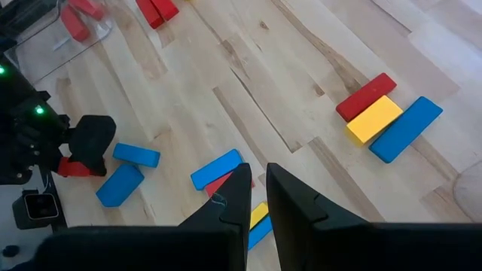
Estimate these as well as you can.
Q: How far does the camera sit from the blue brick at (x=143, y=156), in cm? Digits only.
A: 37.5
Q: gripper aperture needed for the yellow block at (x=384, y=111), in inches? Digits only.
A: 1.2
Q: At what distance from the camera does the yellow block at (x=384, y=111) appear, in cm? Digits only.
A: 29.1
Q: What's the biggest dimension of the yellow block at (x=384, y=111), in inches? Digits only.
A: 2.6
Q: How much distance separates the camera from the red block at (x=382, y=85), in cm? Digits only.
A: 31.5
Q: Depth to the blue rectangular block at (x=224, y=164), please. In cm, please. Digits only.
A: 33.9
